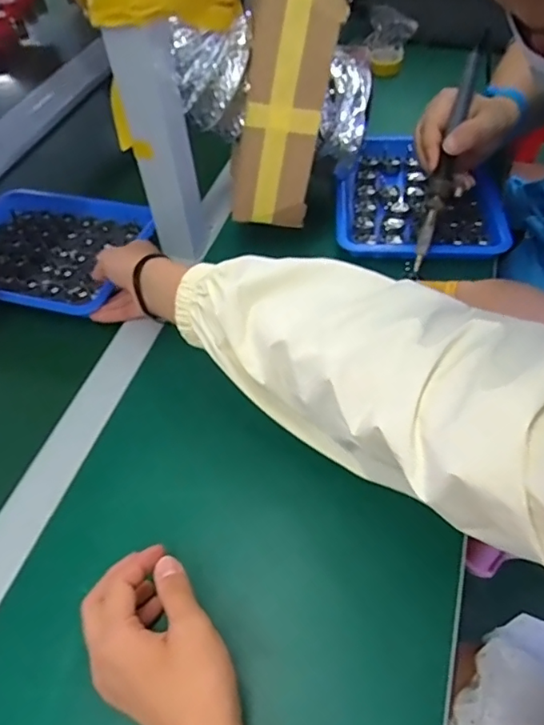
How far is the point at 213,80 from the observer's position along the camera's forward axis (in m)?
0.487

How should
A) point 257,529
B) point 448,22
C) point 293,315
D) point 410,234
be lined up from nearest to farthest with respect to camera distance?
point 293,315
point 257,529
point 410,234
point 448,22

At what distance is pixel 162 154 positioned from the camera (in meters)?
0.492

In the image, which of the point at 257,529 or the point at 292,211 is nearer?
the point at 257,529

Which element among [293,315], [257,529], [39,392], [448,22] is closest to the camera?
[293,315]

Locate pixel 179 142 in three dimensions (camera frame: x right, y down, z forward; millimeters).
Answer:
(-84, -200, 499)

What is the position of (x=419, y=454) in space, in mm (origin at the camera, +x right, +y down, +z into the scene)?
(76, 47, 281)

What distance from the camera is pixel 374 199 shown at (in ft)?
2.038

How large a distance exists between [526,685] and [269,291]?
38.1 centimetres

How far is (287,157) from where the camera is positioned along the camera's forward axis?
50.1 centimetres

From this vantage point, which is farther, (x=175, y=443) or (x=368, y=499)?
(x=175, y=443)

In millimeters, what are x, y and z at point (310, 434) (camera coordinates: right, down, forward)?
(27, 50, 383)

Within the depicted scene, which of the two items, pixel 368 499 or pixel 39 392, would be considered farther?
pixel 39 392

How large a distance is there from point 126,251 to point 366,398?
0.897ft

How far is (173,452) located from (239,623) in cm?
13.2

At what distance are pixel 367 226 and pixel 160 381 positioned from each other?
0.289 metres

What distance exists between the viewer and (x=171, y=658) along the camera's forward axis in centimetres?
29.7

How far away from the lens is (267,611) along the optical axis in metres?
0.379

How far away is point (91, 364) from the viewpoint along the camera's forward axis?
0.520 m

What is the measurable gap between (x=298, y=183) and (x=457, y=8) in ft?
1.257

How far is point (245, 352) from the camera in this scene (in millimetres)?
373

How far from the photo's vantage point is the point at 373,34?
0.868 m

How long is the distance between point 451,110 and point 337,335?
0.321 metres
